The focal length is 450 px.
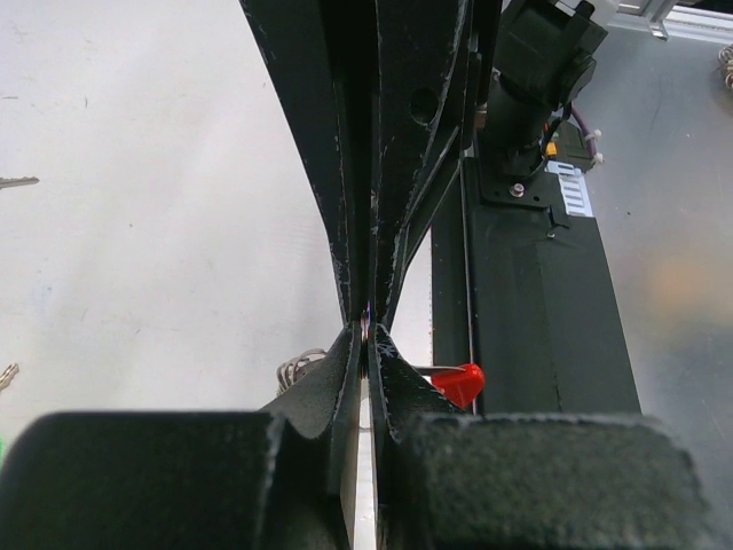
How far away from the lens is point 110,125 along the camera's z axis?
0.427 m

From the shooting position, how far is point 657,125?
0.528 metres

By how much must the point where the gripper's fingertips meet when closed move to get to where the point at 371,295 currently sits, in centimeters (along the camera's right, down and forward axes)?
(0.3, -1.3, 0.1)

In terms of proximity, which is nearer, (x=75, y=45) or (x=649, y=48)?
(x=75, y=45)

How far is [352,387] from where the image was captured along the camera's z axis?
92 mm

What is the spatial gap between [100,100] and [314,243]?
10.55 inches

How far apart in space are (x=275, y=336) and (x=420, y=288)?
0.128 meters

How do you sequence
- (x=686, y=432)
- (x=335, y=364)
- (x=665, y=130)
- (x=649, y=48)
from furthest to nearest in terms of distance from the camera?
(x=649, y=48) > (x=665, y=130) > (x=686, y=432) > (x=335, y=364)

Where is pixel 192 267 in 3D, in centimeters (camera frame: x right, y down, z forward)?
(-14.3, -1.2, 36.5)

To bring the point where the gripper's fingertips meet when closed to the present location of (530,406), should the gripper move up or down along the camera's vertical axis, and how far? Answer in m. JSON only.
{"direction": "down", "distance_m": 0.077}

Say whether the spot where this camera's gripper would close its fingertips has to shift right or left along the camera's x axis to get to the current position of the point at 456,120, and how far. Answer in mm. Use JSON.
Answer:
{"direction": "right", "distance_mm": 30}

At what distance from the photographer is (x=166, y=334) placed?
336 mm

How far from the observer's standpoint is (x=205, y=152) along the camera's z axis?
0.425 meters

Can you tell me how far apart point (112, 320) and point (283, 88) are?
284 mm

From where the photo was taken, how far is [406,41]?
10.7 centimetres

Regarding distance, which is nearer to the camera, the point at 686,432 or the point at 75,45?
the point at 686,432

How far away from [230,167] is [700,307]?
1.481 feet

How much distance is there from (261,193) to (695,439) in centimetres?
41.1

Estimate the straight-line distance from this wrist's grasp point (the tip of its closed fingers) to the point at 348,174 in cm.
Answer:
5.2

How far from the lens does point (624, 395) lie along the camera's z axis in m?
0.354

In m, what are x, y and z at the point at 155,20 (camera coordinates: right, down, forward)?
(-0.246, -0.301, 0.511)

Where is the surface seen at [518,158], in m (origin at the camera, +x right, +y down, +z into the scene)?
(0.153, -0.126, 0.457)

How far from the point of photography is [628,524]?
29mm

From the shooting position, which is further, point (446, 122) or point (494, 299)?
point (494, 299)

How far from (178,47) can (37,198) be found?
232 mm

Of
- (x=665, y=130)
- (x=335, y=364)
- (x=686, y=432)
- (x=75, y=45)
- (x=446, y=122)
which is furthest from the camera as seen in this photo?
(x=665, y=130)

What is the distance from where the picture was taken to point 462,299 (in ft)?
1.271
